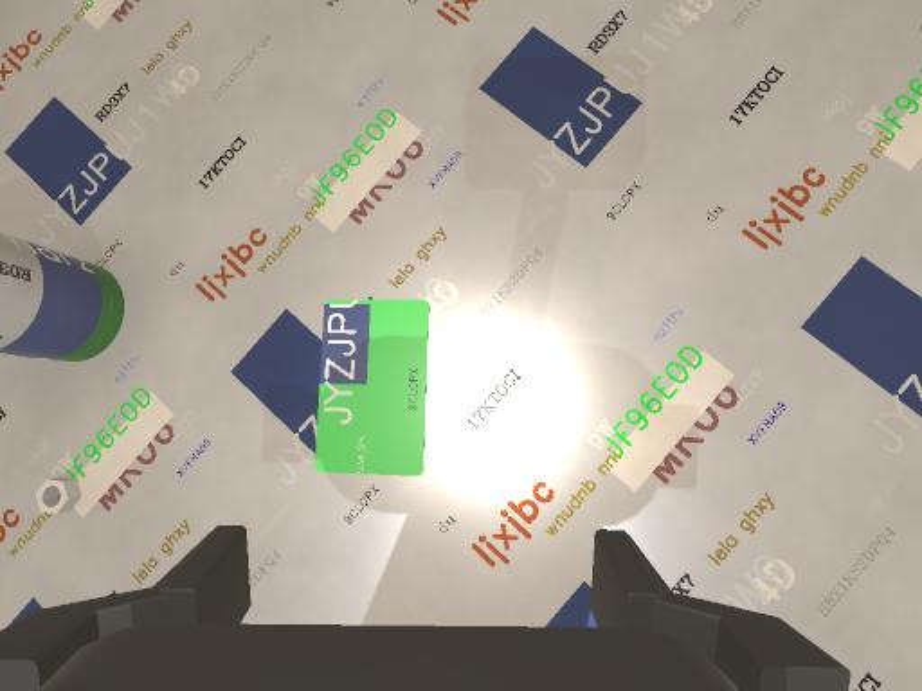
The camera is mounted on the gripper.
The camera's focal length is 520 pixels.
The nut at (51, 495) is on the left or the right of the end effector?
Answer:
left
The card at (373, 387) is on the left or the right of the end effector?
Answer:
left
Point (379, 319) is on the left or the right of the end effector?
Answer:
left
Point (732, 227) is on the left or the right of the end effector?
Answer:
right
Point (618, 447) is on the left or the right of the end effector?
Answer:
right
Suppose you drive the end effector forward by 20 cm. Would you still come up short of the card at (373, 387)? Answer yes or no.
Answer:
no
